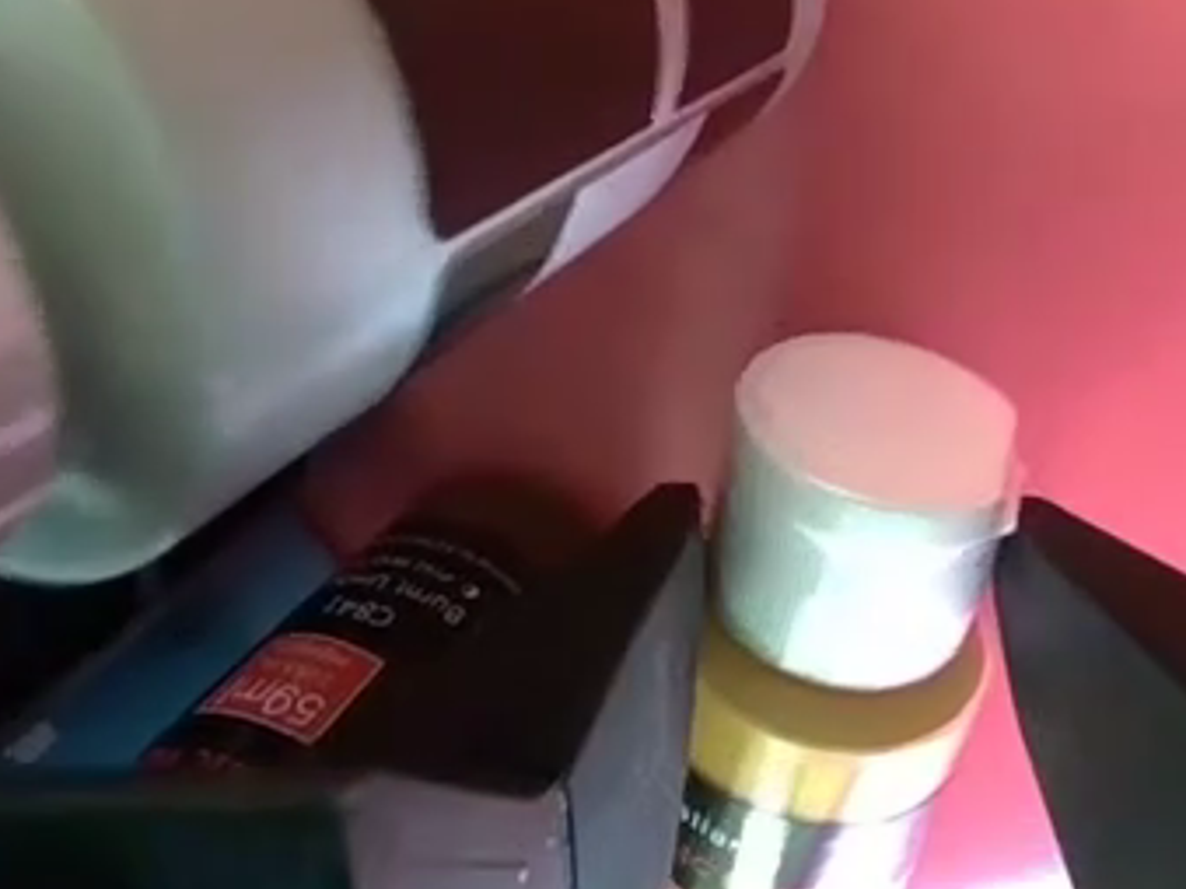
Tapping the white cap at 872,456 on its right edge sends it which way, toward the centre or away from the centre of the image? -> Toward the centre.
If the arm carries something sideways from the bigger dark bottle at 323,691 to the white cap at 872,456, which direction does it move across the picture, left or right? -> Right.
